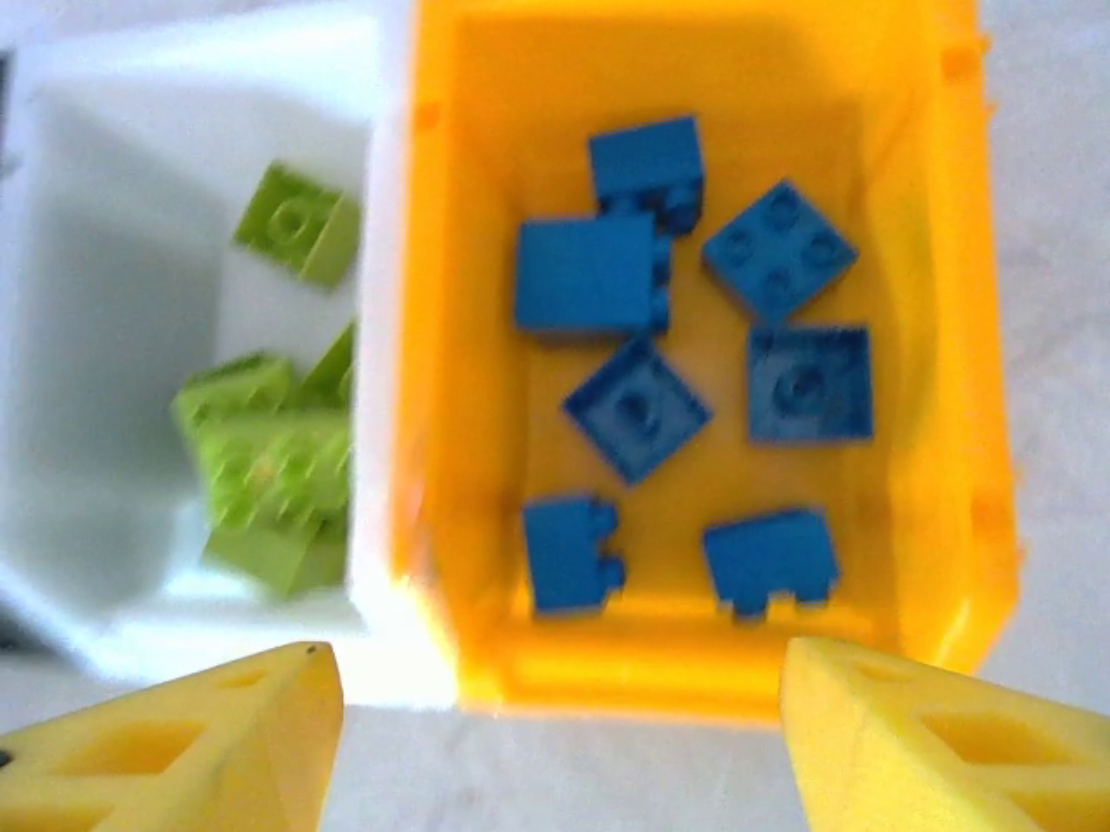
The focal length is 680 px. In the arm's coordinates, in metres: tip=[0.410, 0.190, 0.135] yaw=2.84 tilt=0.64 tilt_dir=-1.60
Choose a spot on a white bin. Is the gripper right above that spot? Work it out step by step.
White bin: pixel (104, 207)
Going straight down, the gripper lands at: (626, 596)
Offset right in the picture ≈ -0.151 m
Offset up in the picture ≈ 0.116 m
Picture right, in the arm's axes = (cos(yaw), sin(yaw)) = (cos(2.84), sin(2.84)) = (-0.955, 0.297)
Picture up, in the arm's axes = (-sin(yaw), cos(yaw)) = (-0.297, -0.955)
Move = offset right · picture right + offset up · picture up = -0.151 · (-0.955, 0.297) + 0.116 · (-0.297, -0.955) = (0.110, -0.156) m
New position = tip + move = (0.410, 0.190) + (0.110, -0.156) = (0.520, 0.034) m
Length of the move = √(0.110² + (-0.156)²) = 0.191 m
Lined up (within 0.02 m)? 0.191 ≥ 0.02, so no
